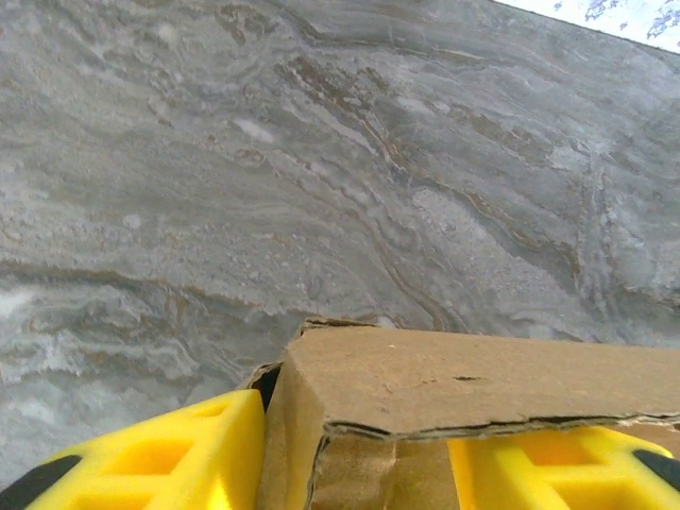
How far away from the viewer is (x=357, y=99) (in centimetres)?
36.9

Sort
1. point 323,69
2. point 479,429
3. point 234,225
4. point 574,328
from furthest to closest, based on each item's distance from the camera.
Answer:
point 323,69 > point 574,328 > point 234,225 > point 479,429

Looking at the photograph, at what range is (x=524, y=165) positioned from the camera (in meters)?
0.404

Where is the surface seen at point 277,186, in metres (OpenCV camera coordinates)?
(-0.049, -0.051, 0.307)

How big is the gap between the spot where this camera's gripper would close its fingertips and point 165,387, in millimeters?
175

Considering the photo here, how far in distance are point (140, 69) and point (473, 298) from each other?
306 millimetres

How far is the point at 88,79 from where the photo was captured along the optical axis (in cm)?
29.3

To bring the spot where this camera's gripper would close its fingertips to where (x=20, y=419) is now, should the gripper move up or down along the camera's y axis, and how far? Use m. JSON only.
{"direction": "down", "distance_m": 0.046}

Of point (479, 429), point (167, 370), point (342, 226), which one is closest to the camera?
point (479, 429)

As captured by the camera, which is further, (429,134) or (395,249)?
(429,134)

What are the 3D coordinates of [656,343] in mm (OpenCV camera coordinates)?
(274, 78, 363)

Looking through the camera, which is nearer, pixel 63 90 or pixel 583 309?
pixel 63 90

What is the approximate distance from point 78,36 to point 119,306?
212 millimetres

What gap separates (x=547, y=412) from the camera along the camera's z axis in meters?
0.067

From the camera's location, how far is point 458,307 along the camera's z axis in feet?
1.029

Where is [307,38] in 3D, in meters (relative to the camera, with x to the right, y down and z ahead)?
(-0.034, -0.199, 0.380)

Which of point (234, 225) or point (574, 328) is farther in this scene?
point (574, 328)

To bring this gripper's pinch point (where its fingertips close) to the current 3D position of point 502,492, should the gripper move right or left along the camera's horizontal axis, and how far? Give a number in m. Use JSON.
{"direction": "right", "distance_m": 0.022}

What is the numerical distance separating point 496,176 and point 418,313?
167mm

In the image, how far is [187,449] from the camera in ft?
0.225

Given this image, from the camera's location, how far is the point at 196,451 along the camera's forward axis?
0.065 m

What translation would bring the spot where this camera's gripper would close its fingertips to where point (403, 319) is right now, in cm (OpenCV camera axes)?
(4.0, 1.0, 20.2)

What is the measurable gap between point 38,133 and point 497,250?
0.344m

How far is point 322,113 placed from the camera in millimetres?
349

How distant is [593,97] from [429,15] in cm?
22.2

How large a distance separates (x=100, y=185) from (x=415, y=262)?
0.223m

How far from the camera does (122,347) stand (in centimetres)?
23.2
